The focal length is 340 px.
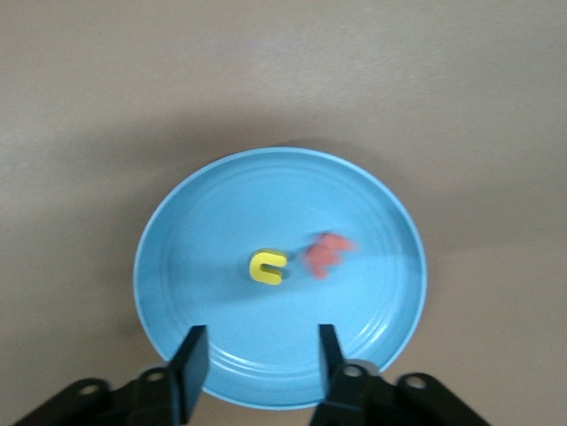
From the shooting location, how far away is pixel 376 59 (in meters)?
0.21

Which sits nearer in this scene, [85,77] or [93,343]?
[85,77]

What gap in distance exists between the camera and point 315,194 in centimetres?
22.9

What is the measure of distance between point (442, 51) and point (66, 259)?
11.43 inches

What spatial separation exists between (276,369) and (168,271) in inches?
4.46

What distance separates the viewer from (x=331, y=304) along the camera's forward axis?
25.4cm

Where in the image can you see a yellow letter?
[263,265]

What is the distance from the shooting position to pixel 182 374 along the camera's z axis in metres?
0.12

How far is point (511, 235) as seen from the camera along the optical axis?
0.25 metres

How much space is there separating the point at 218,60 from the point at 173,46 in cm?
2.8

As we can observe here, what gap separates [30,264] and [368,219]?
244mm

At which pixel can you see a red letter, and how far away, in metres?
(326, 252), 0.241 metres

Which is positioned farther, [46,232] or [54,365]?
[54,365]

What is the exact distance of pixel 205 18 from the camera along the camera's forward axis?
0.20 metres

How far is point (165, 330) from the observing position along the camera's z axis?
0.24 metres

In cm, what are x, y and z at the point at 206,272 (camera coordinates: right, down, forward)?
(-5.6, 4.1, 24.5)

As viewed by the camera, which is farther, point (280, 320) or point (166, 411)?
point (280, 320)

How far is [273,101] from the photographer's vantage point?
0.22 m

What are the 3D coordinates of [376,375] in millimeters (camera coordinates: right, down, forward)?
(31, 56, 118)
